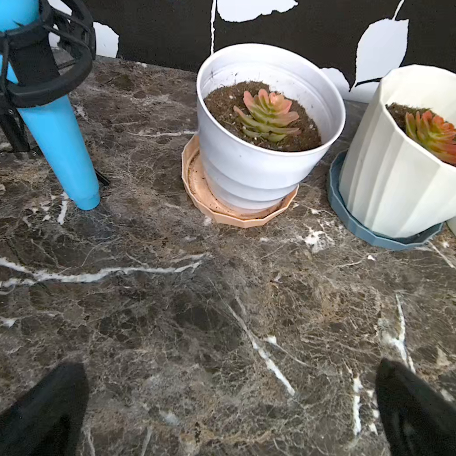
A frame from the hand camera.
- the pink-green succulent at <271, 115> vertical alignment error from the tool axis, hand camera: Up by 4 centimetres
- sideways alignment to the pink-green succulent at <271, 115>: Right by 4 centimetres
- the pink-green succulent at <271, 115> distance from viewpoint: 27 centimetres
